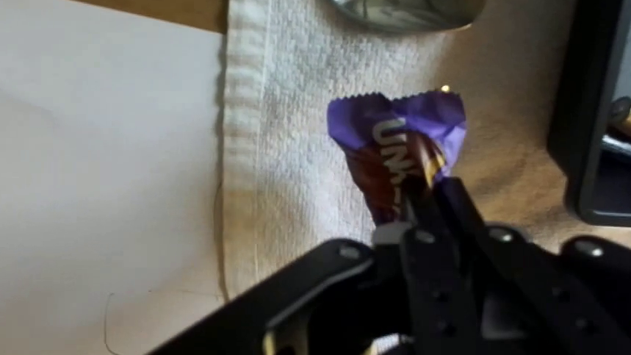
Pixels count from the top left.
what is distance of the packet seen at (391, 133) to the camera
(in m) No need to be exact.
0.16 m.
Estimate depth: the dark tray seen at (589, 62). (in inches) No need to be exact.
7 in.
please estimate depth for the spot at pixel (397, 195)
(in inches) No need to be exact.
7 in.
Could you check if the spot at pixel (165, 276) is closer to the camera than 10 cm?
No.
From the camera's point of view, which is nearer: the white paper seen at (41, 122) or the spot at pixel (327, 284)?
The spot at pixel (327, 284).
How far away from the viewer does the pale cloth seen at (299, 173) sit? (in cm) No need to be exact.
23 cm.
